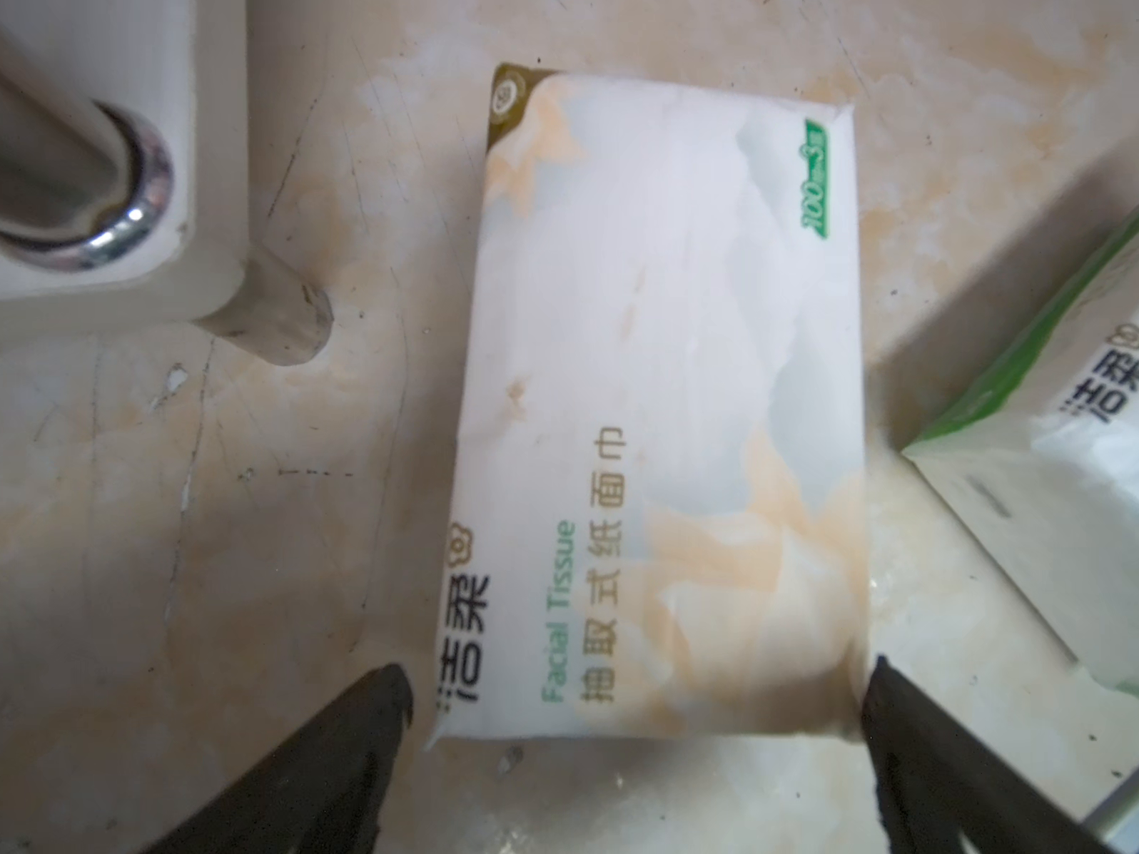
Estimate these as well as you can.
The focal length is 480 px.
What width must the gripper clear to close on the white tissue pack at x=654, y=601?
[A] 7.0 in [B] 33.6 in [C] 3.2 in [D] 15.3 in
[C] 3.2 in
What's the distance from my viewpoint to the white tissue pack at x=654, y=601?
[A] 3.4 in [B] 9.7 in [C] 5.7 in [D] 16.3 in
[A] 3.4 in
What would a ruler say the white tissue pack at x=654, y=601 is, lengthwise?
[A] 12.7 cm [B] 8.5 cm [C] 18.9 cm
[A] 12.7 cm
